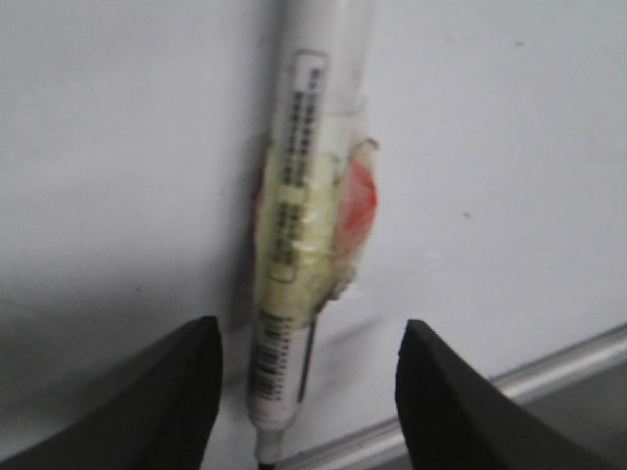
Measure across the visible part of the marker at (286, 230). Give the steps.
Actual size: about 1.6 cm
Endpoints: (257, 226), (335, 237)
Apparent size = sqrt((335 - 257)^2 + (237 - 226)^2) = 79 px
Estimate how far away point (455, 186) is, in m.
0.131
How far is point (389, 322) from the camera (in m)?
0.147
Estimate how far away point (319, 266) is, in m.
0.099
